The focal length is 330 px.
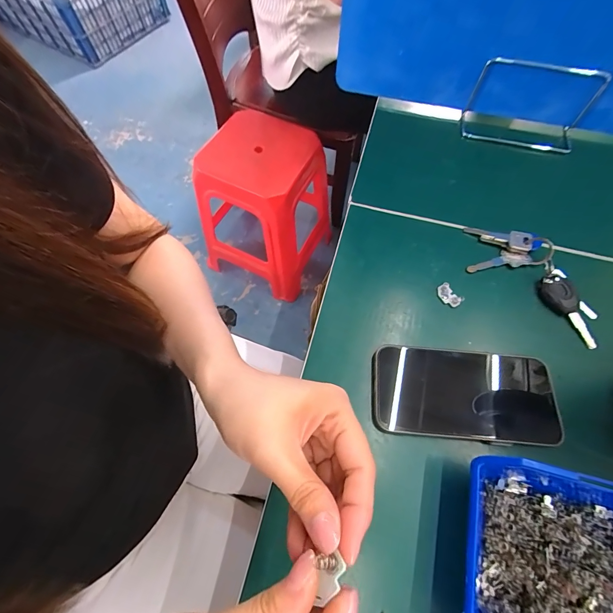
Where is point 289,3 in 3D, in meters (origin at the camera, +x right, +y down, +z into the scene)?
(-0.035, -0.625, 0.668)

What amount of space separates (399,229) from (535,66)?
270 millimetres

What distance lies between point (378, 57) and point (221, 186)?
0.498 metres

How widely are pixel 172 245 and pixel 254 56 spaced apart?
998 millimetres

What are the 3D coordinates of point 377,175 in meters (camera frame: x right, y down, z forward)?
(0.118, -0.217, 0.538)

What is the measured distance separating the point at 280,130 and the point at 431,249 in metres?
0.697

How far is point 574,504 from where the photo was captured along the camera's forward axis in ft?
0.802

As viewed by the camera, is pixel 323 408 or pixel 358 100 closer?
pixel 323 408

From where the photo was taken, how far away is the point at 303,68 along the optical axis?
758 mm

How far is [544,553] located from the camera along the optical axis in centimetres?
23.1

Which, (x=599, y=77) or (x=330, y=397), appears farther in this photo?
(x=599, y=77)

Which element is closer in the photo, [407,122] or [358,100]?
[407,122]

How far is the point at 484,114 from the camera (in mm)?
462

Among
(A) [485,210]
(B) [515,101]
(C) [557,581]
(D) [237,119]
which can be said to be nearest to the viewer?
(C) [557,581]

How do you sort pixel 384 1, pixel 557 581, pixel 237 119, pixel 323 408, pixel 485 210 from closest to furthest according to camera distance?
1. pixel 323 408
2. pixel 557 581
3. pixel 384 1
4. pixel 485 210
5. pixel 237 119

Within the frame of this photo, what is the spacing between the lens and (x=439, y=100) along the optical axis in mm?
468

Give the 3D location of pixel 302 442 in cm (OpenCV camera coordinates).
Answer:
(-0.2, 7.7, 18.6)

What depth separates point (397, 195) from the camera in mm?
548

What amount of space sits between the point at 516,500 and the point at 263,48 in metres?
0.971

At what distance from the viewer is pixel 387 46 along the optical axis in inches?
16.32

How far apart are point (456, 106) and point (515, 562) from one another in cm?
52.9

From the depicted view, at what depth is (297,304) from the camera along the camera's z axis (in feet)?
3.773

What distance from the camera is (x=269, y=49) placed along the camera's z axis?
0.764 meters
